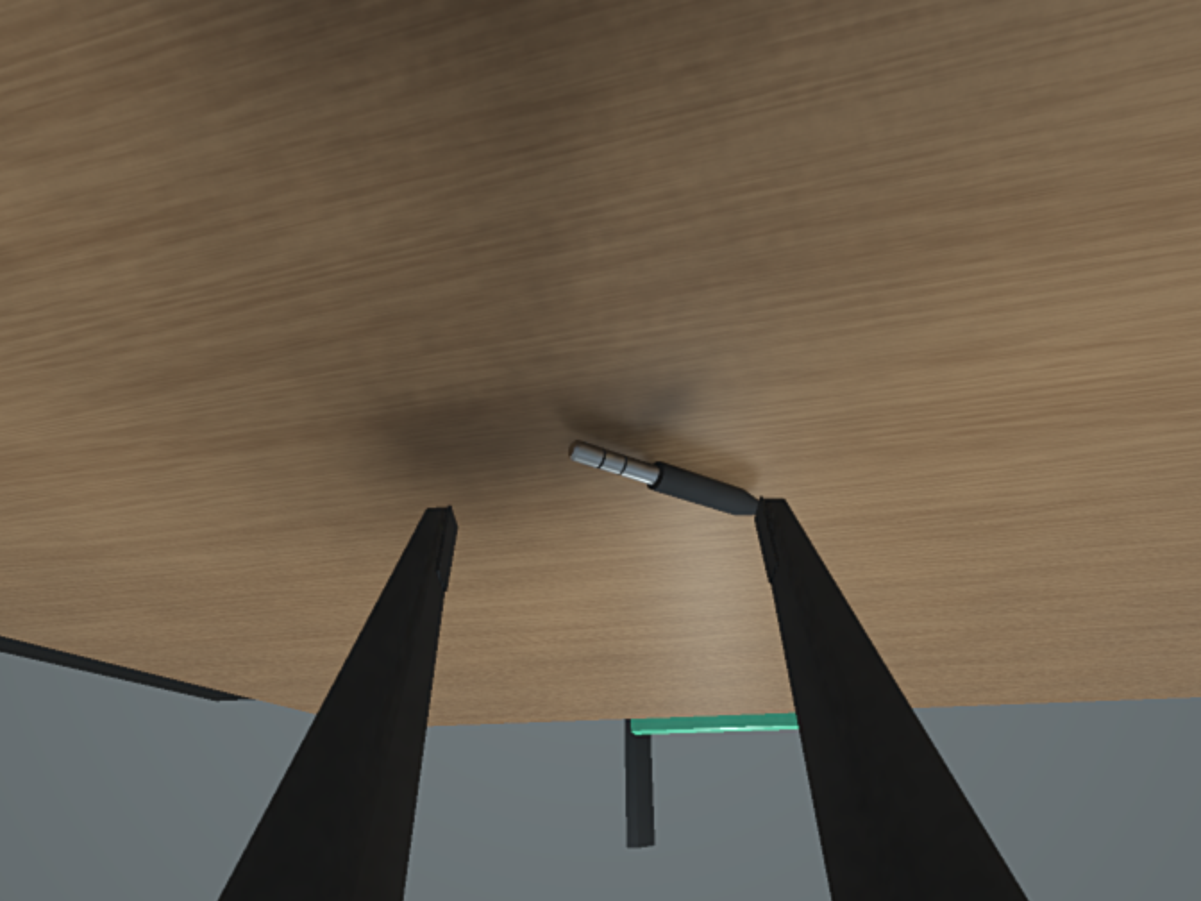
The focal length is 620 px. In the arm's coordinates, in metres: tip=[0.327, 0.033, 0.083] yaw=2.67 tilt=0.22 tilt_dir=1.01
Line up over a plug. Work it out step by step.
Plug: pixel (667, 479)
Spot straight below the gripper: (604, 352)
Offset right in the image ≈ 0.019 m
Offset up in the image ≈ -0.050 m
Image right, in the arm's axes = (cos(yaw), sin(yaw)) = (cos(2.67), sin(2.67)) = (-0.891, 0.454)
Image up, in the arm's axes = (-sin(yaw), cos(yaw)) = (-0.454, -0.891)
Move = offset right · image right + offset up · image up = 0.019 · (-0.891, 0.454) + (-0.050) · (-0.454, -0.891) = (0.006, 0.053) m
New position = tip + move = (0.327, 0.033) + (0.006, 0.053) = (0.333, 0.086) m
Length of the move = √(0.006² + 0.053²) = 0.053 m
Lined up already (within 0.02 m)? 0.053 ≥ 0.02, so no
